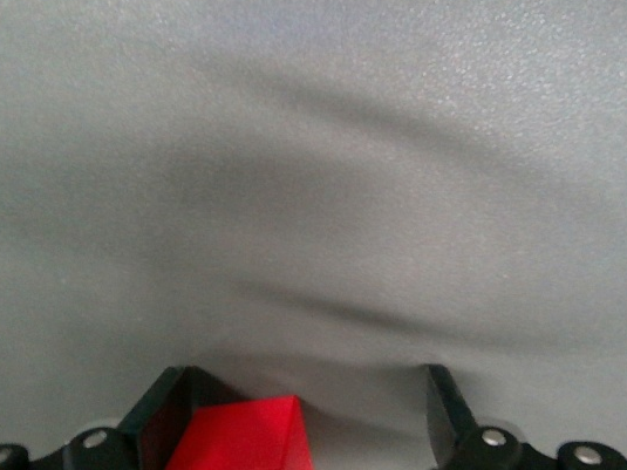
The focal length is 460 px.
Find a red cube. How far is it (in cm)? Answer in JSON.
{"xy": [243, 455], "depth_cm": 12.0}
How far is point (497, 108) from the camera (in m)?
0.13
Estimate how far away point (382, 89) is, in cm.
12.9
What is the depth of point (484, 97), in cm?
12.9
